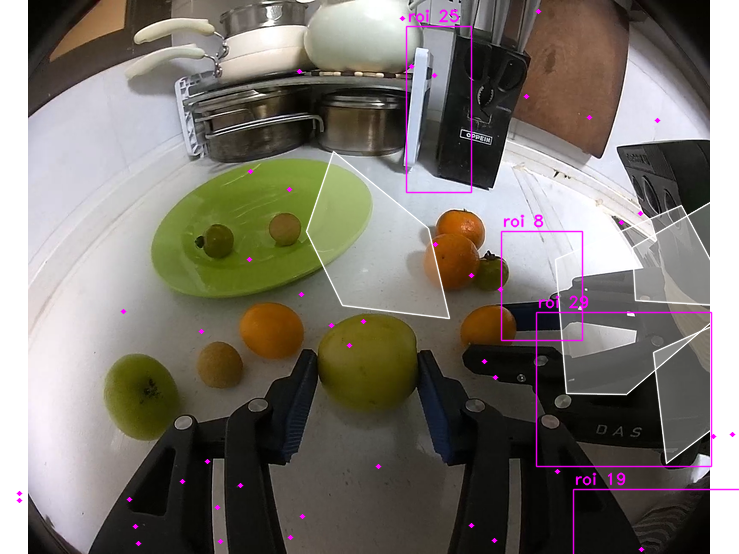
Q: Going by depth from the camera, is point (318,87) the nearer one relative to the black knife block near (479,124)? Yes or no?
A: No
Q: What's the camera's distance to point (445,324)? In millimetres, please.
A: 171
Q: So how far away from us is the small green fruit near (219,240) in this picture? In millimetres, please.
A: 182
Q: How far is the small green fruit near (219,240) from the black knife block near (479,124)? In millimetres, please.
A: 315
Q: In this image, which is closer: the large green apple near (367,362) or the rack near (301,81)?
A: large green apple
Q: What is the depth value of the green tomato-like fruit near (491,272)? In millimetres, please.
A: 176
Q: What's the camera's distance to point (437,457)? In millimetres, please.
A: 115
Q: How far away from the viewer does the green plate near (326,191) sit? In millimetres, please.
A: 259
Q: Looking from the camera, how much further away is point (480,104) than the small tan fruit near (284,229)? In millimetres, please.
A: 41
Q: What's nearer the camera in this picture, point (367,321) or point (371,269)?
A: point (367,321)
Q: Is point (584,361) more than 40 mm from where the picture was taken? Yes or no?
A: Yes
